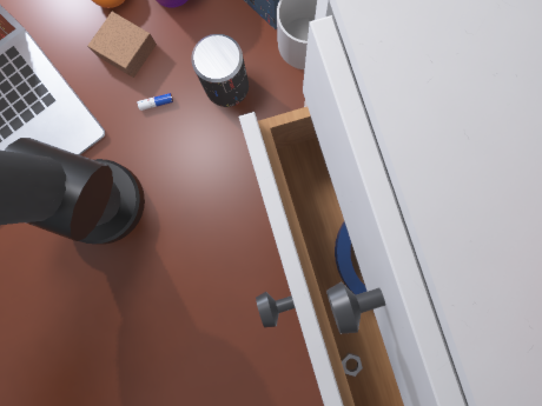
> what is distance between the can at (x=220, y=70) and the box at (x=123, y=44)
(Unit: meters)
0.185 m
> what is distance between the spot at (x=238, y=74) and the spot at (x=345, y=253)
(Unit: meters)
0.318 m
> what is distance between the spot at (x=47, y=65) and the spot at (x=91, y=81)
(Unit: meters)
0.067 m
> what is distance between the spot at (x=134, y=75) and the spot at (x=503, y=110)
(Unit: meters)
0.653 m
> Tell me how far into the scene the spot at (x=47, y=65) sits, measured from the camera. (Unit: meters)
0.779 m
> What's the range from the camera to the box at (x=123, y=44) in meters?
0.747 m
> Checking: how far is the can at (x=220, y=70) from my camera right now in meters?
0.657 m
